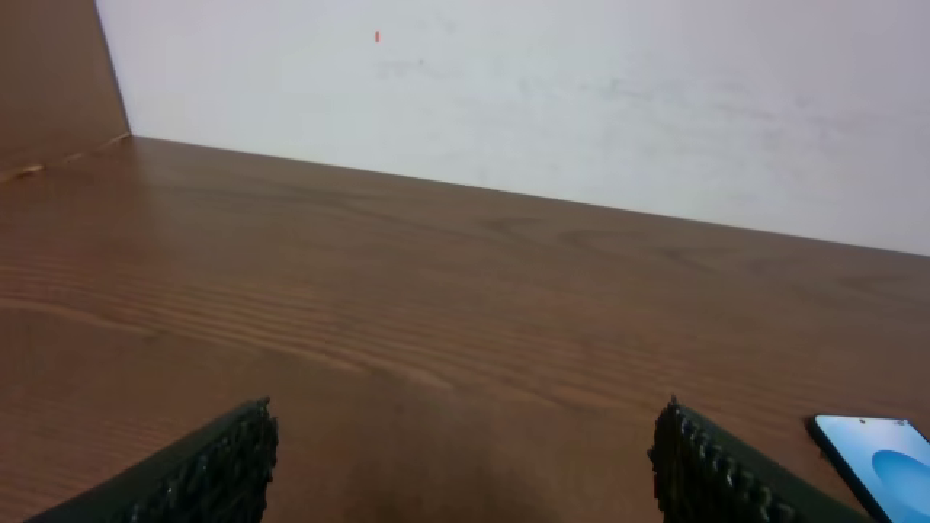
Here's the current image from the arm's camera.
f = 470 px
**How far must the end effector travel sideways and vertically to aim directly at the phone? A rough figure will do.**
That's 26 centimetres right and 17 centimetres down.

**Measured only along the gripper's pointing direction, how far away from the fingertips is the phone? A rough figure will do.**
The phone is 15 centimetres ahead.

